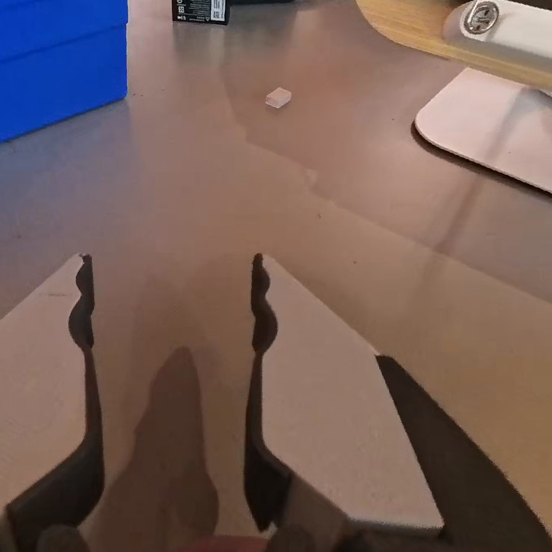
Given the spot at pixel (369, 51) and the spot at pixel (255, 142), the farther one from the lens is the spot at pixel (369, 51).
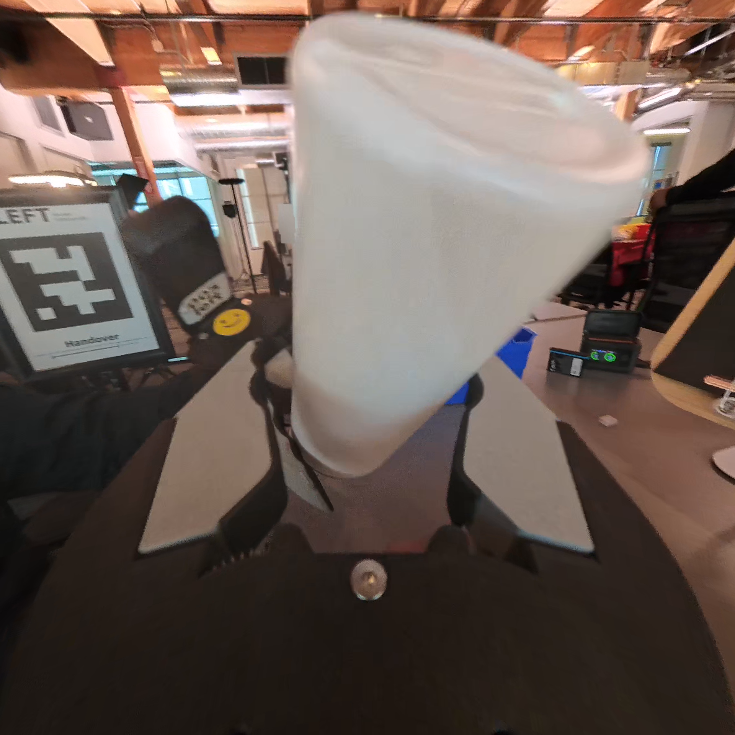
Given the spot at pixel (112, 58) and the spot at pixel (178, 529), the farther one from the lens is the spot at pixel (112, 58).
